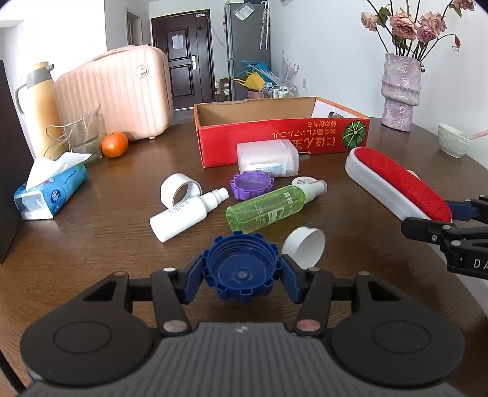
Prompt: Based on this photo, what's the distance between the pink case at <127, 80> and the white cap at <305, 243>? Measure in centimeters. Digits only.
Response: 49.7

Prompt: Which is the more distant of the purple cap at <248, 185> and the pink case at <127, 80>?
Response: pink case

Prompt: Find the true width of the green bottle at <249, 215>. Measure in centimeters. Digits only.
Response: 3.0

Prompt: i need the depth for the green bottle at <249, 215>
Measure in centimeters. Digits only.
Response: 22.0

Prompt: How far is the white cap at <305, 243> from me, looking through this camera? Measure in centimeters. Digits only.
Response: 17.5

